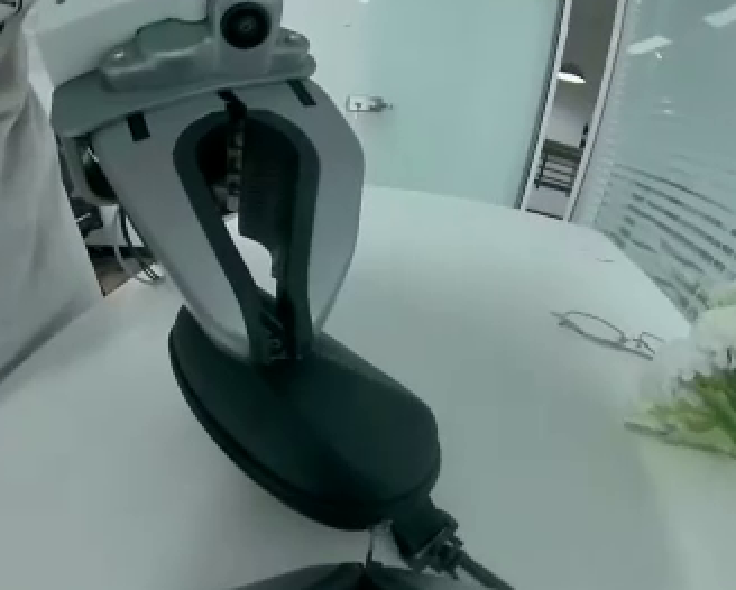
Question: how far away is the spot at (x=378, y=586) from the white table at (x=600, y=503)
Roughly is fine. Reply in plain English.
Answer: Close to 0.13m.

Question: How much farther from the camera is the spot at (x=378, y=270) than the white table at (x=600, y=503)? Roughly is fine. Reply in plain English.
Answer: About 0.21m.

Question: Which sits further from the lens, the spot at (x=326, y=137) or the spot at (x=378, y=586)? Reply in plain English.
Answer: The spot at (x=326, y=137) is farther.

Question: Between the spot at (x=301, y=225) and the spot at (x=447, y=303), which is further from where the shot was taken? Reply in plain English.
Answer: The spot at (x=447, y=303) sits farther back.

